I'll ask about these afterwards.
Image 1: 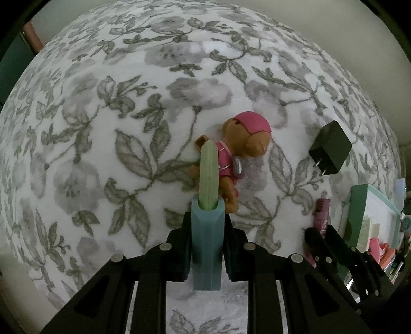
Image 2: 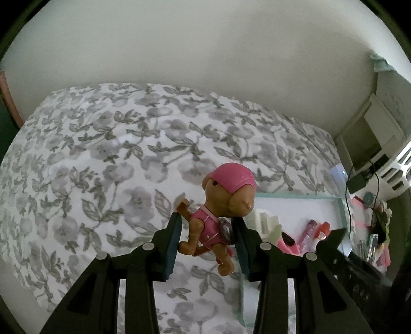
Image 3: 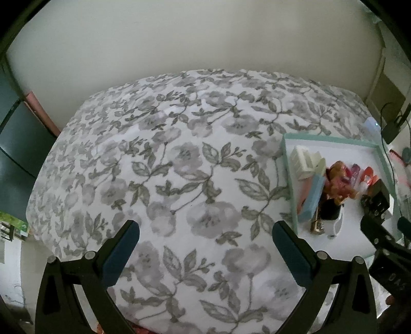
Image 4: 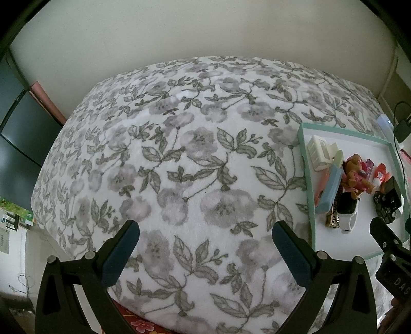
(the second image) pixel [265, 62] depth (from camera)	353 mm
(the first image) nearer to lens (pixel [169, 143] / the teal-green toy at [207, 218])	the teal-green toy at [207, 218]
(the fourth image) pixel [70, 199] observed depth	276 mm
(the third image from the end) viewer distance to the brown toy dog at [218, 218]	106 mm
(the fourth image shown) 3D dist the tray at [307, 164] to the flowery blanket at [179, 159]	200 mm
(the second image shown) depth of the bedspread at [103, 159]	273 mm
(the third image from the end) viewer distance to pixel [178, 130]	332 mm
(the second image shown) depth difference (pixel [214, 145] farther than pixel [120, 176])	62 mm
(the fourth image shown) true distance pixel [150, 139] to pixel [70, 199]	253 mm
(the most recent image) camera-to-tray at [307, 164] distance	192 mm
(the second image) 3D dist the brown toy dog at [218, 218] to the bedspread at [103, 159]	282 mm
